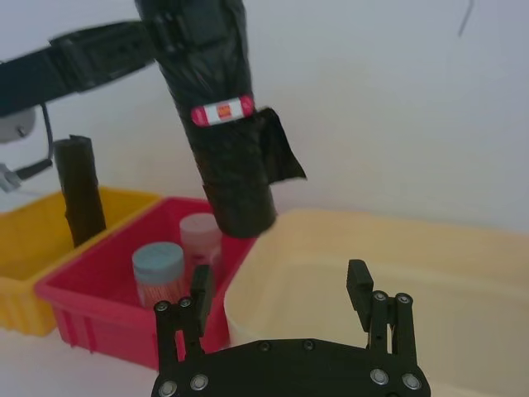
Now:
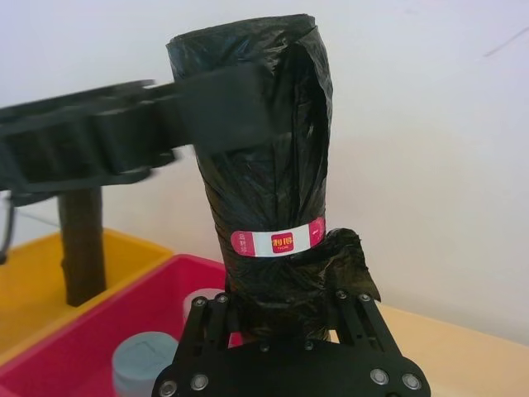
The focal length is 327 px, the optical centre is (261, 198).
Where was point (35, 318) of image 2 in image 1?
[51, 264]
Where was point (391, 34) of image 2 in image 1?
out of view
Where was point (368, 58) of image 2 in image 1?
out of view
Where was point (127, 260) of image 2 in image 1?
[121, 209]
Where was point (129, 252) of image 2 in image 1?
[121, 202]
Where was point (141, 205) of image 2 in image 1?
[123, 163]
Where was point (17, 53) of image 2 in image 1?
out of view
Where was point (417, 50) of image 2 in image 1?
out of view
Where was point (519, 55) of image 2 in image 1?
out of view
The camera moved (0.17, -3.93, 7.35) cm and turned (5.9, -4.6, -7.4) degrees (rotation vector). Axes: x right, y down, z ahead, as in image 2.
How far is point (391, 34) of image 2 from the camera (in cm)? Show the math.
Match in image 1: out of view, so can't triangulate
Estimated depth ≈ 29.7 cm
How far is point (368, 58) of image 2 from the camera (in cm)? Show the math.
Match in image 1: out of view, so can't triangulate
Estimated depth ≈ 31.0 cm
